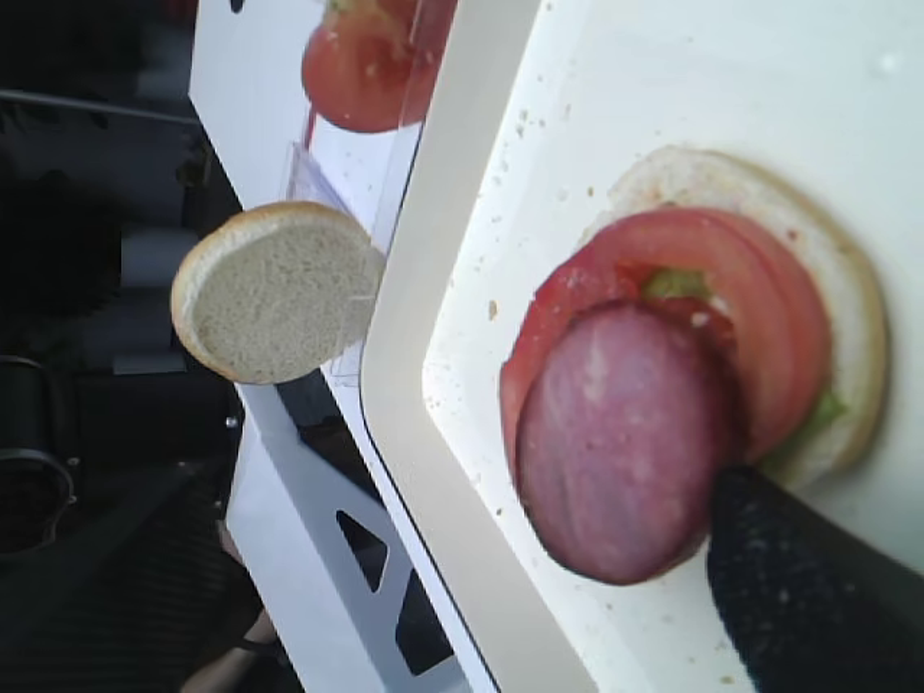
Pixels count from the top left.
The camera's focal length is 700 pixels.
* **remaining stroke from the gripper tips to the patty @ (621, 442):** 15 mm.
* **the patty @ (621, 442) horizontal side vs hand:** Right.
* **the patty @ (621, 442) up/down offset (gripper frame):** 6 mm up.
